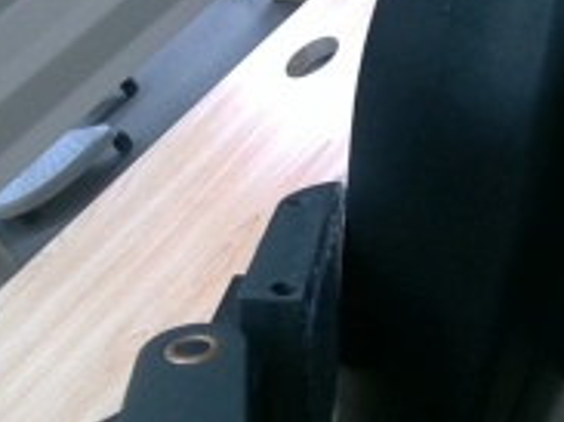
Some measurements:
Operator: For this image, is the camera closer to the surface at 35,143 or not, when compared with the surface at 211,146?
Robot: no
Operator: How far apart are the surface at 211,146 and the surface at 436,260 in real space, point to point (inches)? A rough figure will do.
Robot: approximately 18 inches
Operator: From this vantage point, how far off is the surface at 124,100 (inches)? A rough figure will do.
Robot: approximately 90 inches
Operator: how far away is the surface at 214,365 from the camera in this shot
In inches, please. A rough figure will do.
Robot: approximately 3 inches
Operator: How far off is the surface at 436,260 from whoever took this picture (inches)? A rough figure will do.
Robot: approximately 3 inches
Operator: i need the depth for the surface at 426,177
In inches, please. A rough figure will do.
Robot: approximately 3 inches
